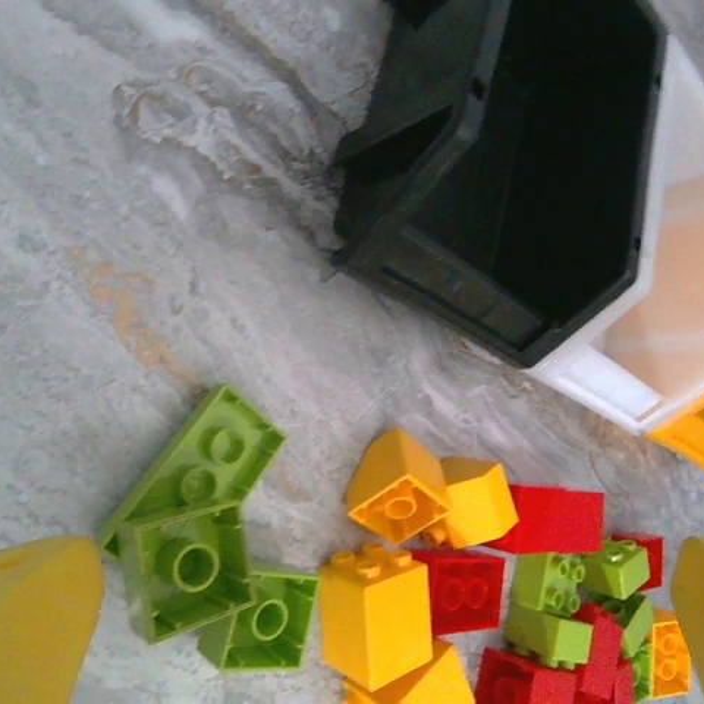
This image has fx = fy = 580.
1. In a left-right mirrored copy of the photo, which side of the lime-green brick at (616, 571) is the longer lime brick at (222, 448) on, left or right?
Right
2. If the longer lime brick at (222, 448) is going to bump into the lime-green brick at (616, 571) by moving sideways, it has to move which way in the picture, left or right?
Right
3. Should the photographer's focus distance for the lime-green brick at (616, 571) be set farther or nearer compared with that for the longer lime brick at (222, 448)?
Farther
